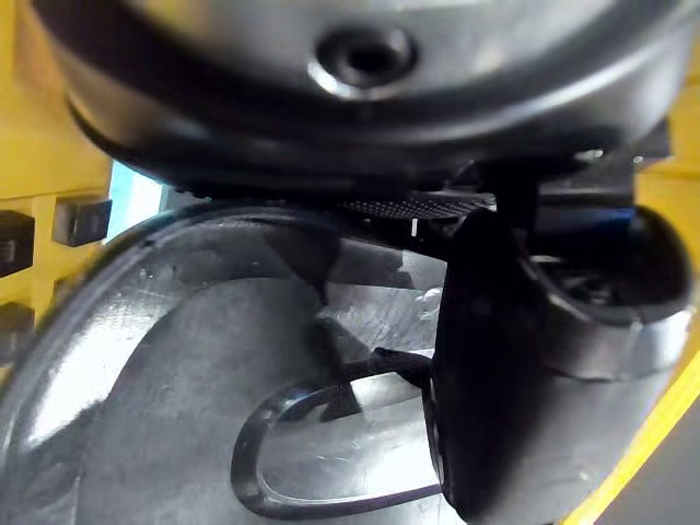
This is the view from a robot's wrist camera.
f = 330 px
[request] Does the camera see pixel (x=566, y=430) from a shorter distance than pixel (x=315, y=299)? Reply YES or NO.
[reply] YES
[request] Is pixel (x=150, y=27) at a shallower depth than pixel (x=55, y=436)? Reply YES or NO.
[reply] YES
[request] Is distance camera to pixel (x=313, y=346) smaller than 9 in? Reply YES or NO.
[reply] YES
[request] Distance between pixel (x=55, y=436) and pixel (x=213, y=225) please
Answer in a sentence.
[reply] The distance from pixel (x=55, y=436) to pixel (x=213, y=225) is 2 in.
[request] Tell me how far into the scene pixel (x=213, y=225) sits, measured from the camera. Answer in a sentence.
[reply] Pixel (x=213, y=225) lies at roughly 3 in from the camera.
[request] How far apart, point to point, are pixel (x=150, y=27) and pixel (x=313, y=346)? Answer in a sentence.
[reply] As the crow flies, pixel (x=150, y=27) to pixel (x=313, y=346) is 3 in.
